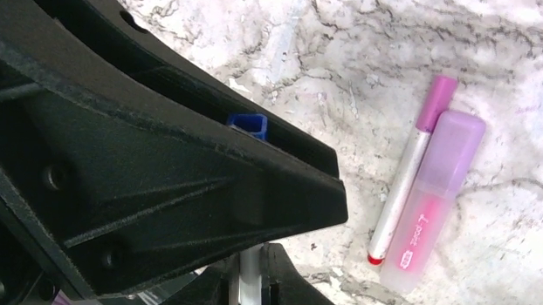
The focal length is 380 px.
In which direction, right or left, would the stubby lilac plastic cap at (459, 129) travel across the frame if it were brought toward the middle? left
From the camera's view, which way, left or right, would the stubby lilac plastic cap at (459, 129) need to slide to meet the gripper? left
